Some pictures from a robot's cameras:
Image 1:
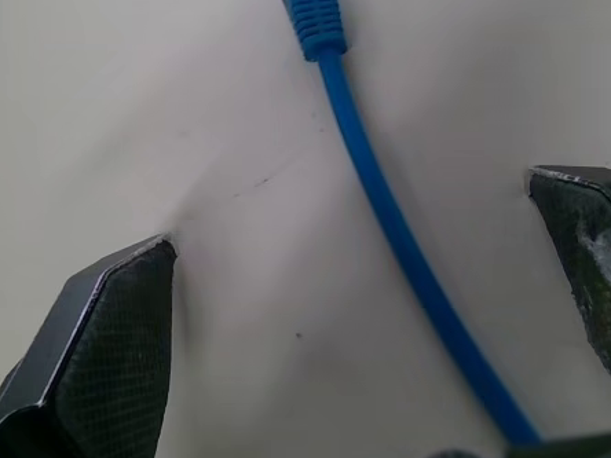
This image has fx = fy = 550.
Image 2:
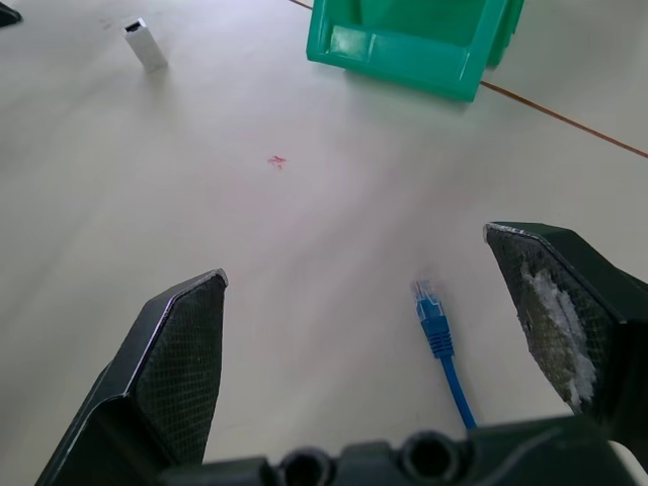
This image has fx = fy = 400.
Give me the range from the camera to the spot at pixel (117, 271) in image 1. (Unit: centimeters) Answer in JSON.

{"result_cm": 7.9}

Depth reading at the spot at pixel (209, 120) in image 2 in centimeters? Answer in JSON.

{"result_cm": 29.5}

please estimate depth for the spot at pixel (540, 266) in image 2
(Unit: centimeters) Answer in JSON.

{"result_cm": 7.6}

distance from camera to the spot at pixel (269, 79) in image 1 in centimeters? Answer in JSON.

{"result_cm": 11.5}

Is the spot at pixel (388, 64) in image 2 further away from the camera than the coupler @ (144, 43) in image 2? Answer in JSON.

{"result": false}

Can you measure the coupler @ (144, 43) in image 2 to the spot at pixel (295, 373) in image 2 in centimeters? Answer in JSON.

{"result_cm": 29.7}

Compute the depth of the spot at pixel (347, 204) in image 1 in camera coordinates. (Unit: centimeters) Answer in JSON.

{"result_cm": 10.7}

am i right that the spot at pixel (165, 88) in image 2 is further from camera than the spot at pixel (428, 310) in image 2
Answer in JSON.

{"result": true}

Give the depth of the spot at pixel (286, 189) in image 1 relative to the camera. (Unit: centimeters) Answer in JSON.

{"result_cm": 10.9}

